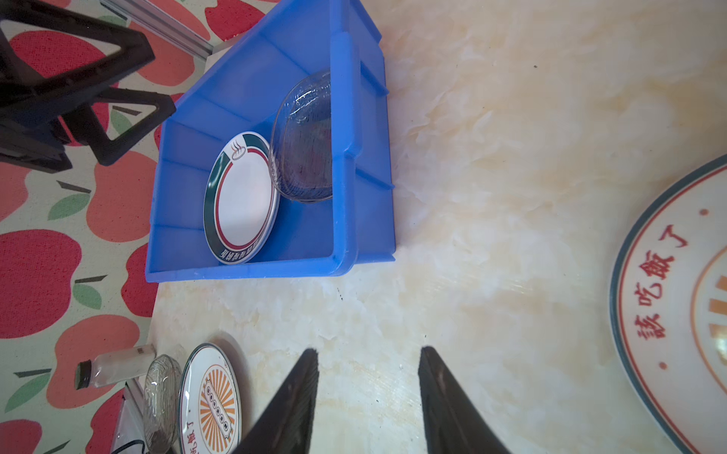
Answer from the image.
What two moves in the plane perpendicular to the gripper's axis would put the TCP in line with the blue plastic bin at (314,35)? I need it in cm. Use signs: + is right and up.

[-5.2, +12.7]

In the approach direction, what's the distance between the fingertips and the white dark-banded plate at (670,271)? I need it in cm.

5.2

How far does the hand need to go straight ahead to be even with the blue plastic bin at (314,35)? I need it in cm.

25.7

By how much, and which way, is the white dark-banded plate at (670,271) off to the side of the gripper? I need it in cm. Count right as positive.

+17.2

